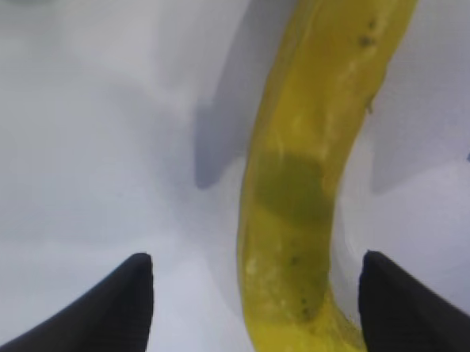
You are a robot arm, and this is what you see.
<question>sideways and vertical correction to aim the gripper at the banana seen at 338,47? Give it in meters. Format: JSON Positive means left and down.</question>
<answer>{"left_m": -0.022, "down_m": -0.068}</answer>
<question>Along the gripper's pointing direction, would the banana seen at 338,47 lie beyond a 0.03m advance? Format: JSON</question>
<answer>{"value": false}</answer>
